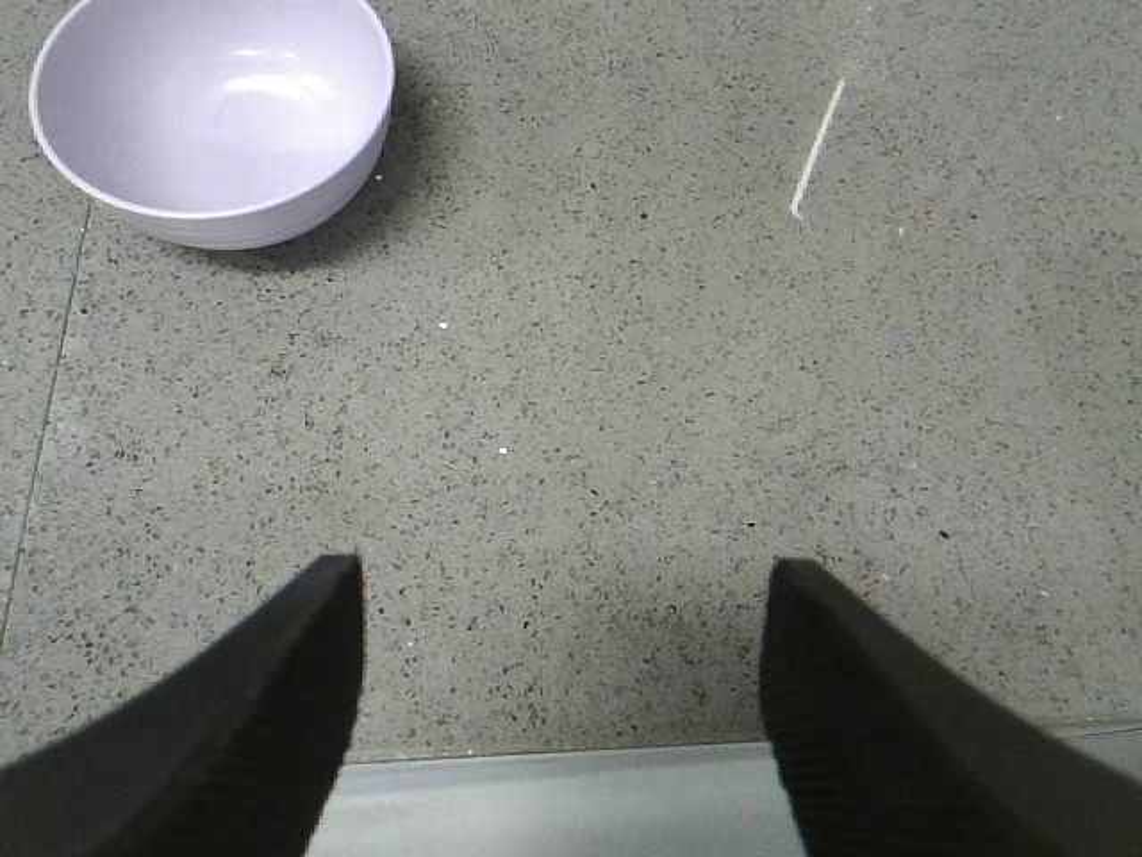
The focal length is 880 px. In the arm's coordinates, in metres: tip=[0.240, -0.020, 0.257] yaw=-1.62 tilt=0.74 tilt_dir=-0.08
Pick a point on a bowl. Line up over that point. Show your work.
Bowl: at (216, 111)
Going straight down, the gripper lands at: (540, 698)
Offset right in the picture ≈ -0.145 m
Offset up in the picture ≈ 0.240 m
Picture right, in the arm's axes = (cos(yaw), sin(yaw)) = (cos(-1.62), sin(-1.62)) = (-0.049, -0.999)
Picture up, in the arm's axes = (-sin(yaw), cos(yaw)) = (0.999, -0.049)
Move = offset right × picture right + offset up × picture up = -0.145 × (-0.049, -0.999) + 0.240 × (0.999, -0.049) = (0.247, 0.133) m
New position = tip + move = (0.240, -0.020) + (0.247, 0.133) = (0.487, 0.113) m
Distance to move = √(0.247² + 0.133²) = 0.281 m
Lined up to begin with (within 0.02 m)? 0.281 ≥ 0.02, so no
